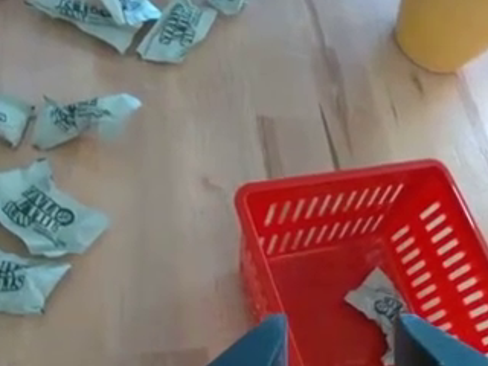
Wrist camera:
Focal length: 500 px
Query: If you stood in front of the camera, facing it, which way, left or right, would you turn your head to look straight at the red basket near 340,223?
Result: left
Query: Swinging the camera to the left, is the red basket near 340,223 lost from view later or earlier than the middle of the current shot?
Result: earlier
